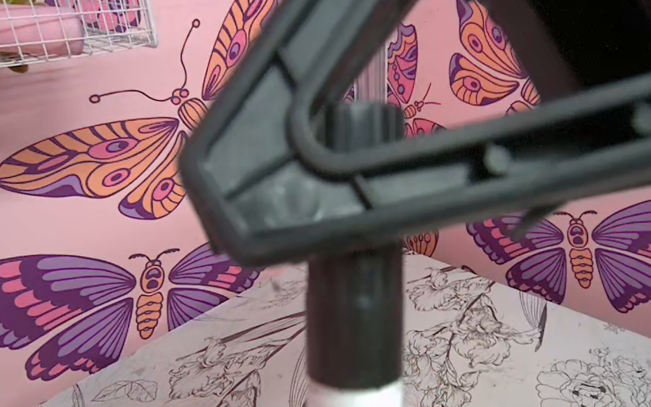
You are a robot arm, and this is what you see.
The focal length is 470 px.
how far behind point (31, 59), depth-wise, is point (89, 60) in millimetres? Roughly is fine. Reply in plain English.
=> Looks like 182 mm.
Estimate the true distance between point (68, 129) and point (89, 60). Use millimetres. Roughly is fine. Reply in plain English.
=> 66 mm or so.
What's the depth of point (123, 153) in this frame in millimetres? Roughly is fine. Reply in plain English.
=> 529 mm from the camera.
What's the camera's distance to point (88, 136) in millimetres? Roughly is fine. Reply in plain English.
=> About 502 mm from the camera.
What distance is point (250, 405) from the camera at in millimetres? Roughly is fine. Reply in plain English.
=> 467 mm, roughly.
